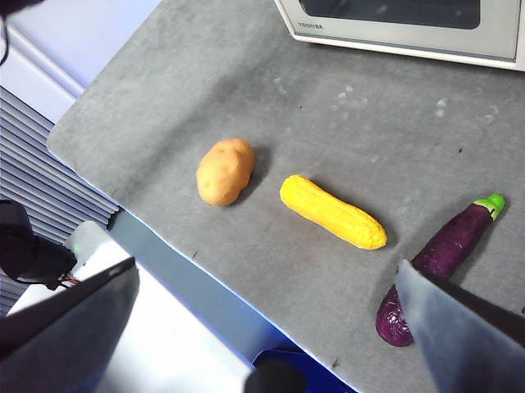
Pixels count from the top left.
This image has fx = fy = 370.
Would the potato go between two walls 5 centimeters apart? Write 1 for yes and 0 for no. -> 0
How long is the potato physically in cm? -> 9
I'd like the distance from the camera to the potato. [cm] -> 44
